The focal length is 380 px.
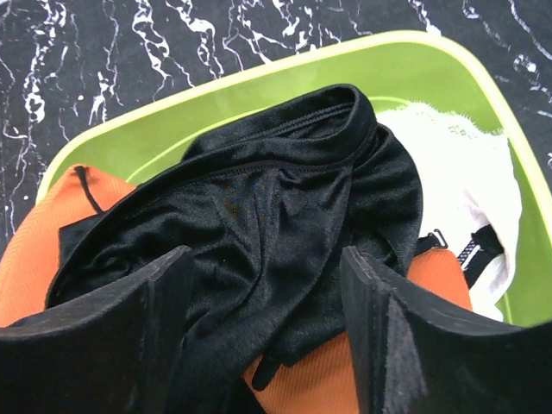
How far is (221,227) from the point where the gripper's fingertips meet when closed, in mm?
43

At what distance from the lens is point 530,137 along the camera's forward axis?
290 millimetres

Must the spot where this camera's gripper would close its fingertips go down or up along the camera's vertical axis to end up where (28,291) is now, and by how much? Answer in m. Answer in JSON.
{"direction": "down", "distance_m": 0.027}

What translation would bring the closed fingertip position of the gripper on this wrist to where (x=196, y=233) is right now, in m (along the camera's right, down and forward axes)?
(-0.035, -0.006, 0.037)

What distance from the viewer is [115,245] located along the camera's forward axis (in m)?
0.18

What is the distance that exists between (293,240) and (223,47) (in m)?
0.29

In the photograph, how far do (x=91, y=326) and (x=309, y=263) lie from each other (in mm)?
106

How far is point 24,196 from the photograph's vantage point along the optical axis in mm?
415

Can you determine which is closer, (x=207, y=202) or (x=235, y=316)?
(x=235, y=316)

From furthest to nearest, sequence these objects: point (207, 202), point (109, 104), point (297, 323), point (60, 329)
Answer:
point (109, 104)
point (207, 202)
point (297, 323)
point (60, 329)

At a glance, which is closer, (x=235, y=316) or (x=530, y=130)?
(x=235, y=316)

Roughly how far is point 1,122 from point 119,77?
0.534ft

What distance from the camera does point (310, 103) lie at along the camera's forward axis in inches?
7.72

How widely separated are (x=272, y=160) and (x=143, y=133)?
0.17m

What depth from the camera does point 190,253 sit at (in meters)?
0.14

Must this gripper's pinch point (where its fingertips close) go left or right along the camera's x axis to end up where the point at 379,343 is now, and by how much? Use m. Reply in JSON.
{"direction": "right", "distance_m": 0.030}

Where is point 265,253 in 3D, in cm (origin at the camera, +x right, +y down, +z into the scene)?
(-0.5, 2.1, 17.5)

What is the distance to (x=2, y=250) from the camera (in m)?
0.41

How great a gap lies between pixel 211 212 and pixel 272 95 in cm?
14.1

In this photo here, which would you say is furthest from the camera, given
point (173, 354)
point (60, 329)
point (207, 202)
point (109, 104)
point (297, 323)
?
point (109, 104)

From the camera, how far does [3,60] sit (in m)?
0.48

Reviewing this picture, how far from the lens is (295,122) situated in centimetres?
19.5

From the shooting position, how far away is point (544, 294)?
0.21 metres

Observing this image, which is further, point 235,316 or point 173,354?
point 235,316

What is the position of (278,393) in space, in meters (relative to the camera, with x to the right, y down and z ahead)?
(0.001, 0.090, 0.180)

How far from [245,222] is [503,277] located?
0.465 ft

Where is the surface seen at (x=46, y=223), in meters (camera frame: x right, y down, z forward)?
(-0.134, 0.010, 0.220)
